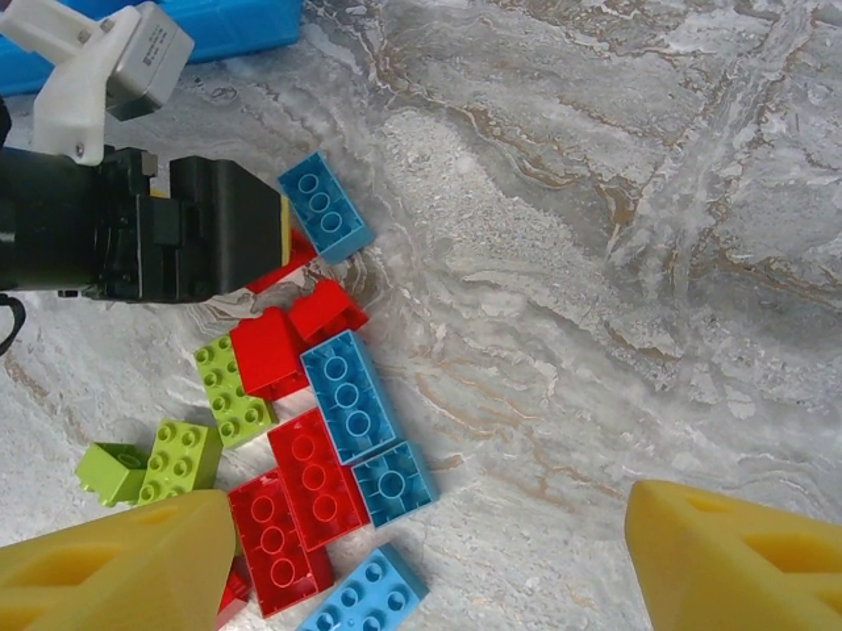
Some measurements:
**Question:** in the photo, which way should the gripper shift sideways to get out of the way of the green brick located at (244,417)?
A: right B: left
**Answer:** A

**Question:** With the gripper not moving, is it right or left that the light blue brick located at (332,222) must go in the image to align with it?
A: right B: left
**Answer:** A

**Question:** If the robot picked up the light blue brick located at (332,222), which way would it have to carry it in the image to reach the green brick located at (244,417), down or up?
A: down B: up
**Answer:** A

